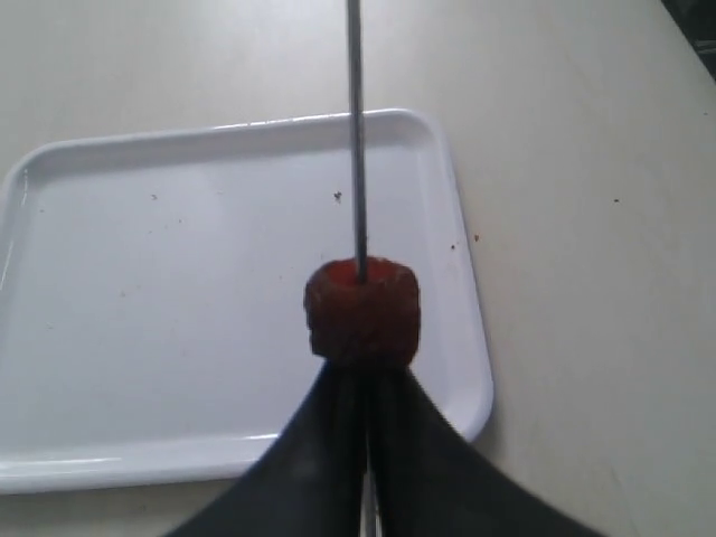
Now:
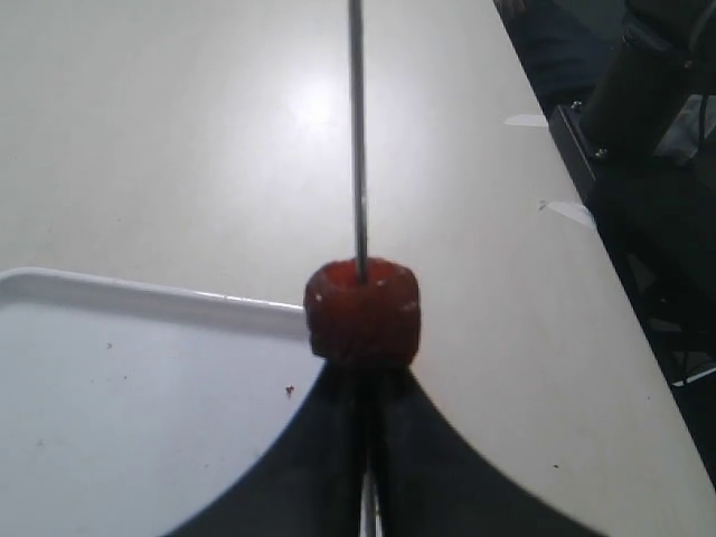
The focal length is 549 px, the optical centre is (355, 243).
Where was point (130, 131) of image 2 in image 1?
out of view
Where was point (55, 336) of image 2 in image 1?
[99, 198]
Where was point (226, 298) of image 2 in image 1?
[249, 124]
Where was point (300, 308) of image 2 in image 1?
[326, 116]
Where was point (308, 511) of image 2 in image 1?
on the gripper
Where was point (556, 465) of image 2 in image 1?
[615, 202]
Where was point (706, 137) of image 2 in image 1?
out of view
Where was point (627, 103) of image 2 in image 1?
out of view
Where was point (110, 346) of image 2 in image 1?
[153, 195]
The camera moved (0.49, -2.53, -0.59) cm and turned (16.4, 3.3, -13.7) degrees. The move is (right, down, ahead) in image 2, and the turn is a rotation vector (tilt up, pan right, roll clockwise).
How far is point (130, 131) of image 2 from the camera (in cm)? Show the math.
In image 1: out of view, so can't triangulate
Estimated depth ≈ 44.6 cm
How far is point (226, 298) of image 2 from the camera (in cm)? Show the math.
In image 1: (249, 124)
Lens distortion: small
Without the rotation = (249, 124) rotated by (-16.4, -3.3, 13.7) degrees = (231, 256)
Shift in y = 256 - 298 = -42 px
Pixels from centre = 256 - 243 = 13 px
Depth = (focal length × move down - pixels from centre × move ahead) / shift = (549 × (-2.53) - 13 × (-0.59)) / (-42) = (-1388.97 - (-7.67)) / (-42) = -1381.3 / (-42) = 32.9 cm
